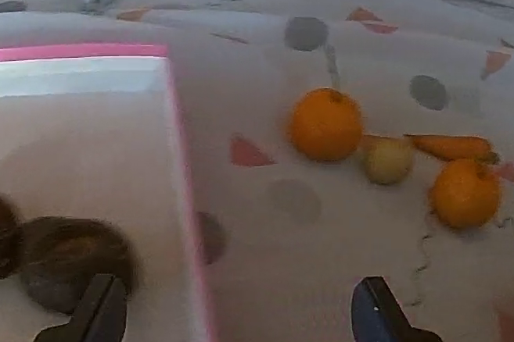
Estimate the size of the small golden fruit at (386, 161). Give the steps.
Actual span ≈ 2.6 cm
Edge pixels: (385, 184), (388, 137)
Span in pixels = sqrt((388 - 385)^2 + (184 - 137)^2) = 47 px
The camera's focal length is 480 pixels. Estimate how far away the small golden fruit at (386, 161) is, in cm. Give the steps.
Depth = focal length * actual span / span in pixels = 480 * 2.6 / 47 = 26.6 cm
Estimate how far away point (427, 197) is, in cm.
25.6
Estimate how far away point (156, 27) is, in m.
0.29
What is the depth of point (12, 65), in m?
0.24
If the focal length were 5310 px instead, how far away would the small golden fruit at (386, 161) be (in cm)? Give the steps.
Depth = focal length * actual span / span in pixels = 5310 * 2.6 / 47 = 293.7 cm
